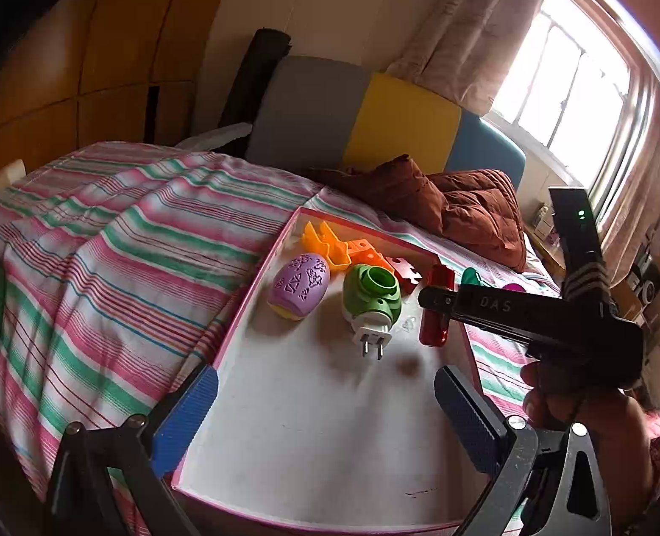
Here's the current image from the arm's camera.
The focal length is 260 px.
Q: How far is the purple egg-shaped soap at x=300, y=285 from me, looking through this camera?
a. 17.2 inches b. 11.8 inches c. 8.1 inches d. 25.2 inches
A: c
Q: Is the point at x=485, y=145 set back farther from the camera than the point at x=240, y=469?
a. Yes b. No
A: a
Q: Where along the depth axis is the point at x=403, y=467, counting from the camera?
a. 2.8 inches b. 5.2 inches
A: b
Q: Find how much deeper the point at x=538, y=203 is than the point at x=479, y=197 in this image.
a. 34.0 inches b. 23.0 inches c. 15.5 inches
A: b
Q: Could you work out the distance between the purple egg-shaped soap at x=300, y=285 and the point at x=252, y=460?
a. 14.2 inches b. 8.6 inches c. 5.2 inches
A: c
